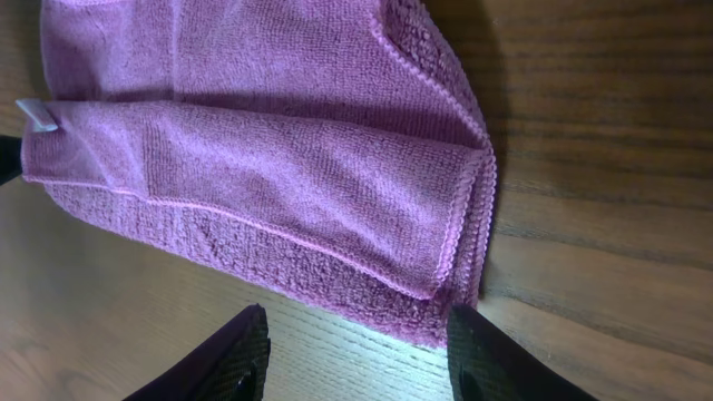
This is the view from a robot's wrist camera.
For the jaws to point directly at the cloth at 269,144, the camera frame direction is up.
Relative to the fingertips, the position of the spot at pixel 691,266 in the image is higher.
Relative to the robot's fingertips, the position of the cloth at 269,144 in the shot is higher.
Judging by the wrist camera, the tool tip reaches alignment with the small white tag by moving up.
